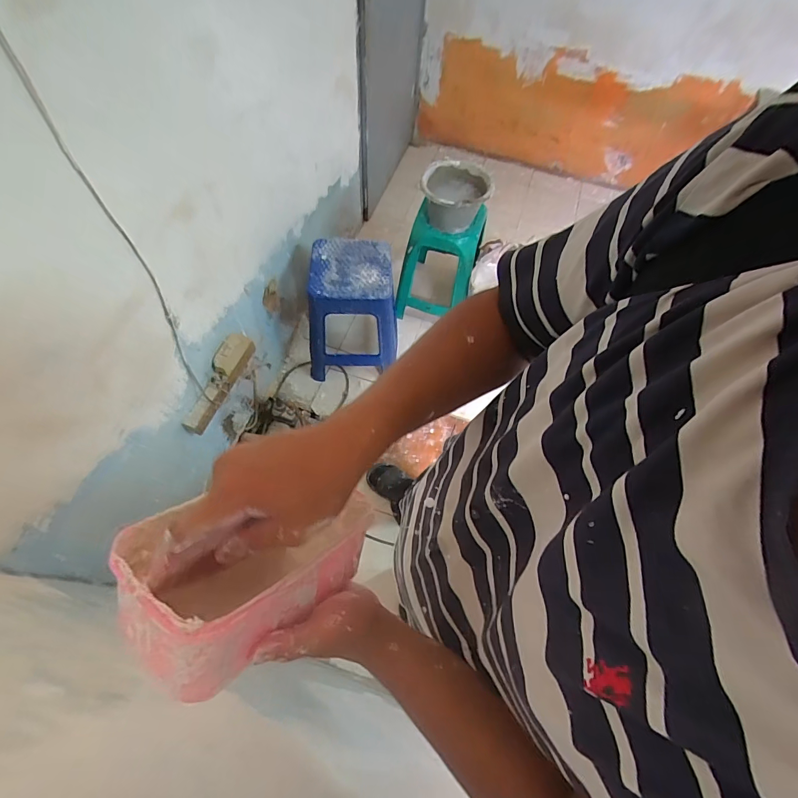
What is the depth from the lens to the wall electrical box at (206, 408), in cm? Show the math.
Opposite edges: (224, 379), (189, 432)
Actual size parallel to the image plane ~ 18.8 cm
Size in the image = sqrt((224 - 189)**2 + (432 - 379)**2) = 64 px
Focal length ~ 410 px
Depth = focal length * actual size / size in the image = 410 * 18.8 / 64 = 120.4 cm
